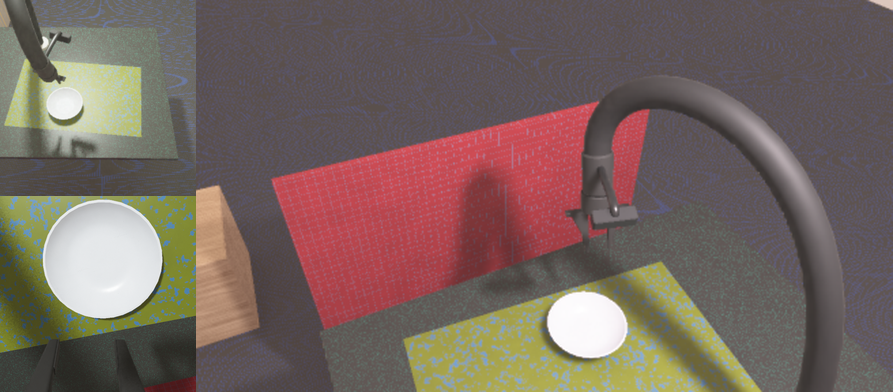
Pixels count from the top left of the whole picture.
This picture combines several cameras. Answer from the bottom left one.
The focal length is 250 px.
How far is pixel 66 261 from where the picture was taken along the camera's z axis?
35.4 cm

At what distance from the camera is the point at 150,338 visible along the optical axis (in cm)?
39.6

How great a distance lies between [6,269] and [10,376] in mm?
189

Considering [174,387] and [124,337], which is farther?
[174,387]

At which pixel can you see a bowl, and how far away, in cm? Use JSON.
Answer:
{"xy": [102, 259], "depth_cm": 35.6}

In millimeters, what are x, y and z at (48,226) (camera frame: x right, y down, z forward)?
(-70, -95, 349)

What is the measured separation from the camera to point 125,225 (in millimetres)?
333

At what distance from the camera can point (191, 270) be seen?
361mm

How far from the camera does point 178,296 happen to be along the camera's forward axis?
1.224 ft

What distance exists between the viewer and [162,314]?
383mm

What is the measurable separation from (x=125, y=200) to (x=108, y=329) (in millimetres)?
191

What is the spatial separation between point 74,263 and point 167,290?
142 millimetres

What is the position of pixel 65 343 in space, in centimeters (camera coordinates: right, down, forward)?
(-5.3, 8.0, 40.4)

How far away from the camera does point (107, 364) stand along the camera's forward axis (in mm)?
413

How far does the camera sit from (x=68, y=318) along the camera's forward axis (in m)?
0.390

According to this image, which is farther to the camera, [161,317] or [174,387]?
[174,387]

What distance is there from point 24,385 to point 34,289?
178mm
